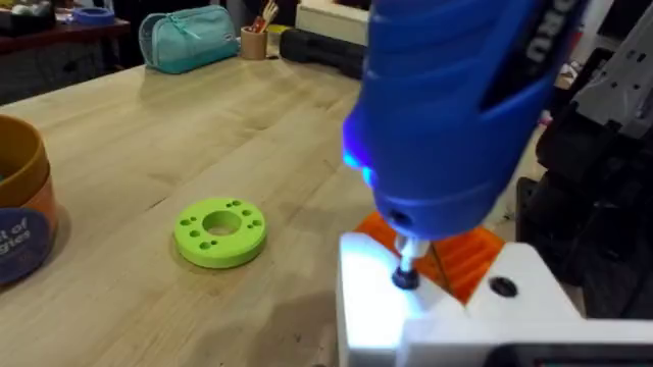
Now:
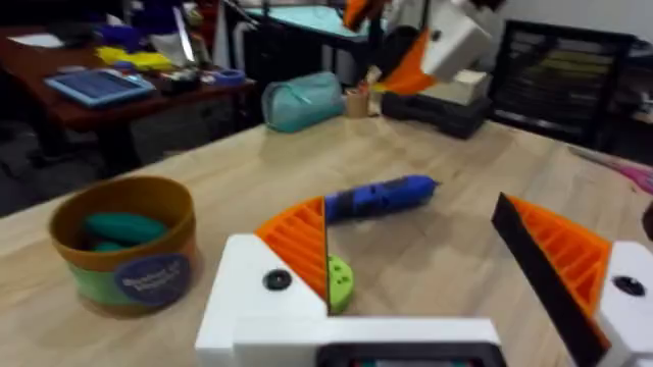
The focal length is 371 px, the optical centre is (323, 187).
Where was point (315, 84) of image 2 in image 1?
[204, 18]
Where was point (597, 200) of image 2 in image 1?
hidden
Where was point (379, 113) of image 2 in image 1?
[278, 56]
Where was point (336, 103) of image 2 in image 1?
[229, 42]
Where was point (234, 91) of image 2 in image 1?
[102, 35]
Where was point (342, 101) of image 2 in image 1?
[236, 40]
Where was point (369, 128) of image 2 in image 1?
[269, 71]
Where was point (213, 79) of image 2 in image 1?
[71, 17]
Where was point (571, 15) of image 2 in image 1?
out of view
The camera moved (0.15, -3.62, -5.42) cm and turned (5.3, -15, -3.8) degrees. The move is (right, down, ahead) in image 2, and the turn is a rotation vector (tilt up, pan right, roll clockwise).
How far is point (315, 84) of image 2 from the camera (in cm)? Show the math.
In image 1: (204, 18)
Lens distortion: small
Without the rotation = (204, 18) rotated by (-5.3, 15, 3.8) degrees = (317, 60)
Shift in y = 60 - 84 = -24 px
Pixels from centre = 60 - 187 = -127 px
Depth = (focal length * move down - pixels from centre * move ahead) / shift = (371 * (-3.62) - (-127) * (-5.42)) / (-24) = (-1343.02 - 688.34) / (-24) = -2031.36 / (-24) = 84.6 cm
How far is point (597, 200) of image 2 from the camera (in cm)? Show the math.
In image 1: hidden, so can't triangulate
Depth ~ 65.0 cm
